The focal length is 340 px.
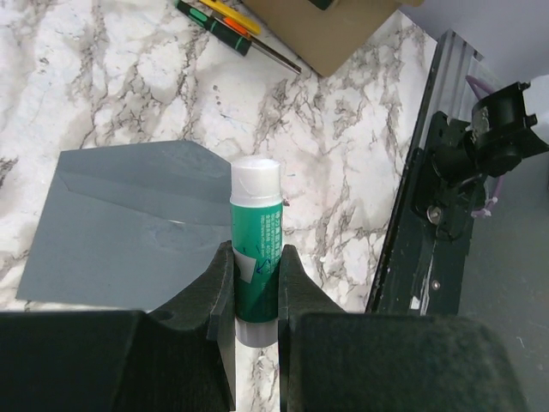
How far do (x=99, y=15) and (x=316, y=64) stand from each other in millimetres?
259

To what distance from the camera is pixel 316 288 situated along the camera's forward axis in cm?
9.4

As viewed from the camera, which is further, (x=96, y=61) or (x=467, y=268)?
(x=467, y=268)

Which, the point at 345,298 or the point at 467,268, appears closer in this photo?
the point at 345,298

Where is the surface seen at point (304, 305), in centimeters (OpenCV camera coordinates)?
(0.7, 2.3, 8.2)

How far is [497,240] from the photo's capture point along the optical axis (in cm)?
51.9

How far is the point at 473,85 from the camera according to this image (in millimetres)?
615

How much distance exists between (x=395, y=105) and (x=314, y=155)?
0.189m

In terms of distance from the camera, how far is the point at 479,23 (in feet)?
1.981

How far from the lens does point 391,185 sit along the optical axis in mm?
465

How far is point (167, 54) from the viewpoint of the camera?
37.6 cm

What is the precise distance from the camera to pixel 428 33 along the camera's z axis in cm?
63.9

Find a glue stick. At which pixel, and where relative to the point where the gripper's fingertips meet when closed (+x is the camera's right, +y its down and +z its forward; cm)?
(256, 215), offset (-0.1, -1.7, -3.3)

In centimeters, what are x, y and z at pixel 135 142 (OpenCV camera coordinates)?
(-14.1, -6.8, 33.4)

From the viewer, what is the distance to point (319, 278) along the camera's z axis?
377 millimetres

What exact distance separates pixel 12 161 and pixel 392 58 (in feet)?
1.750

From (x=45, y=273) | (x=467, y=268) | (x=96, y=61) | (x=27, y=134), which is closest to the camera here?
(x=45, y=273)

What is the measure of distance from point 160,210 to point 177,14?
0.245 m
